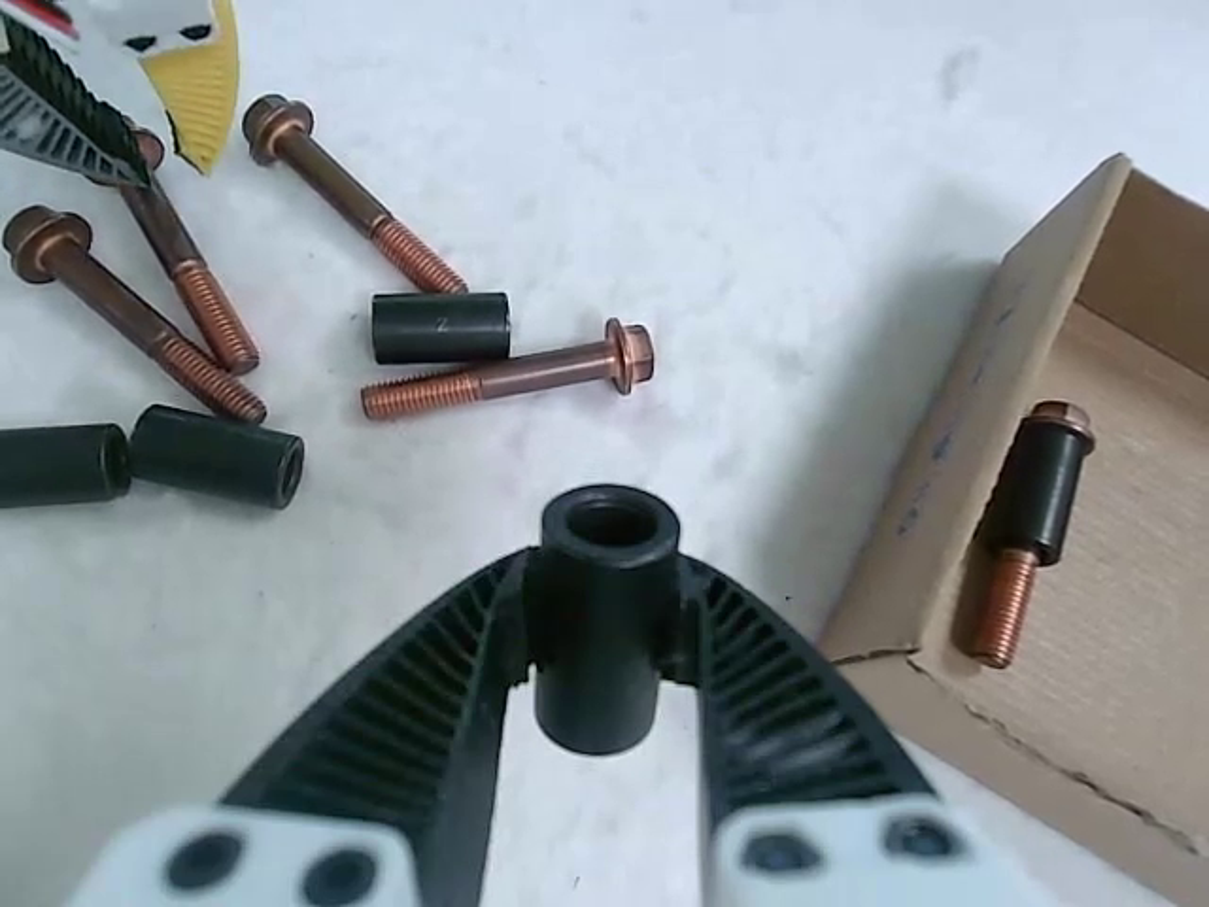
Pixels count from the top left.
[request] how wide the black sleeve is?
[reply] 0.016 metres.
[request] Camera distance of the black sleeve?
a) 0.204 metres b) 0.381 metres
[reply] a) 0.204 metres
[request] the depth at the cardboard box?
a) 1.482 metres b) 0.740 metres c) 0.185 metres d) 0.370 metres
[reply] c) 0.185 metres
